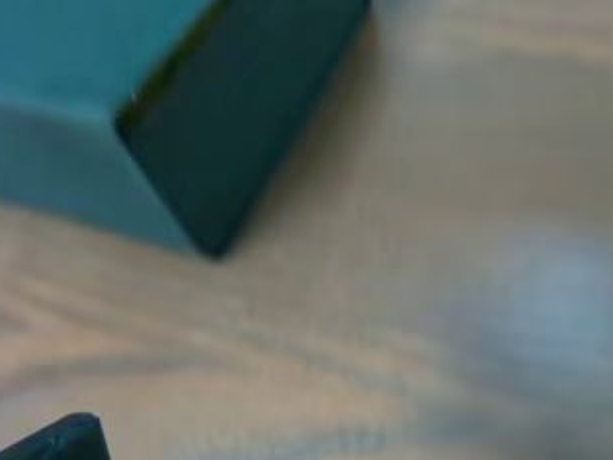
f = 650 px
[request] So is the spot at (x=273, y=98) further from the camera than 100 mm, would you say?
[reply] yes
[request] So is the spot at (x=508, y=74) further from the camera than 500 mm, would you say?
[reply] no
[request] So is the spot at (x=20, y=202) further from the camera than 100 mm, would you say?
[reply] yes
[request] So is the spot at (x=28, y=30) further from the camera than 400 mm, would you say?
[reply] no
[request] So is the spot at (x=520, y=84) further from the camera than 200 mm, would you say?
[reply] yes
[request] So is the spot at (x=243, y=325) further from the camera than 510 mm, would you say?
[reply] no
